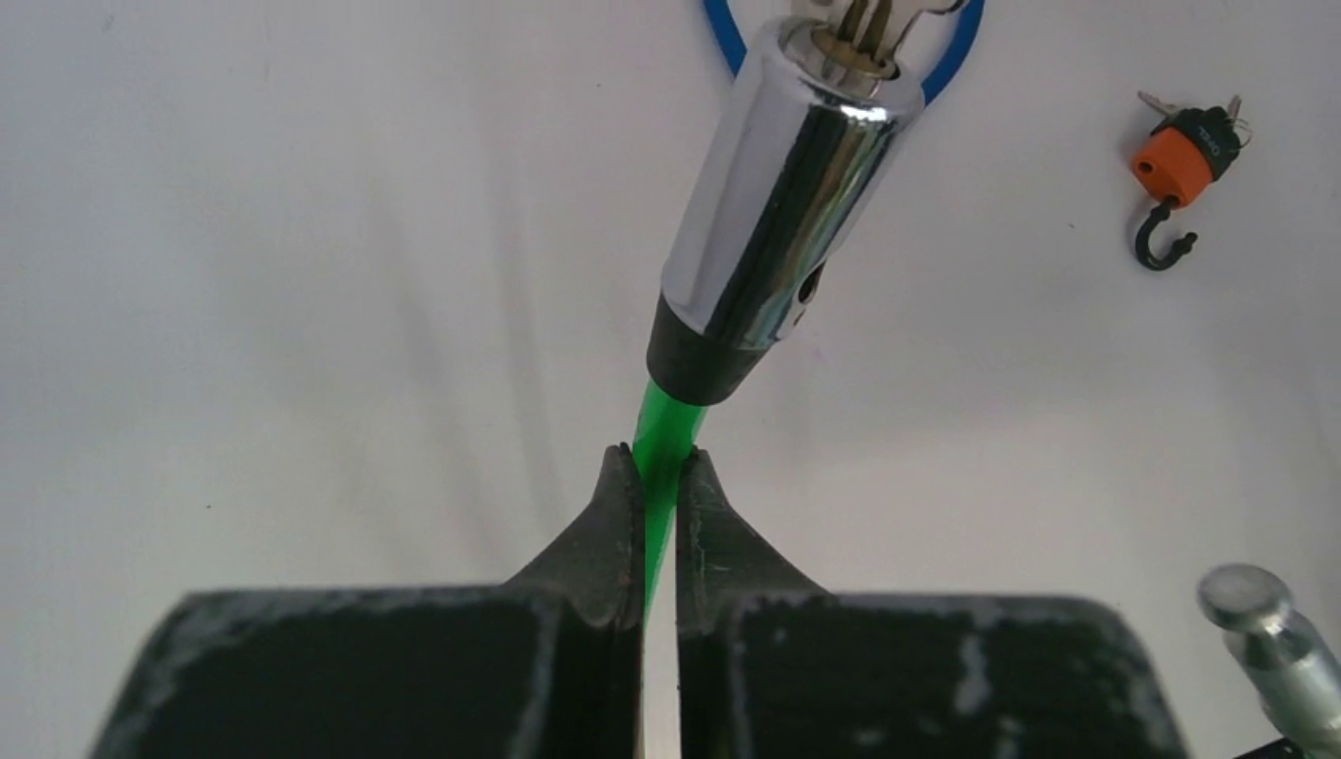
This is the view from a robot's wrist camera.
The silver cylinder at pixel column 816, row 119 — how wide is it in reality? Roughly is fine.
~0.02 meters
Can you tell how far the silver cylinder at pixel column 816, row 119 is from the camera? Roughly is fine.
~0.08 meters
